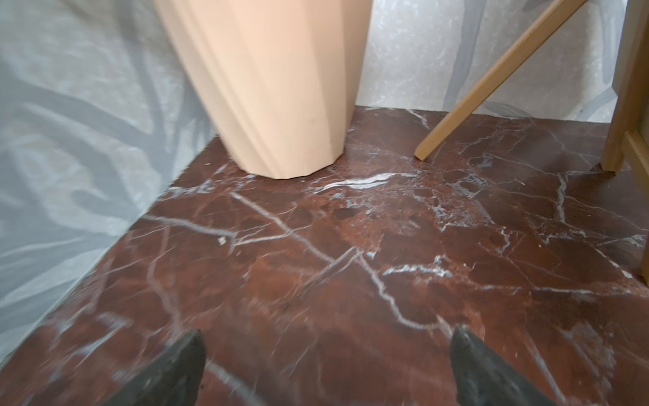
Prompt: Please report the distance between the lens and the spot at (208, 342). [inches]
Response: 6.7 in.

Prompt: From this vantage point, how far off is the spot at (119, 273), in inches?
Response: 8.2 in.

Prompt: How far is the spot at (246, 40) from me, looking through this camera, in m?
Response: 0.172 m.

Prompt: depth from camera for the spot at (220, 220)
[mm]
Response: 246 mm.

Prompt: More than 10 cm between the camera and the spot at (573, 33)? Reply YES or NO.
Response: YES.

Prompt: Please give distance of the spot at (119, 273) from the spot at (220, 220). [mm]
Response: 87 mm.

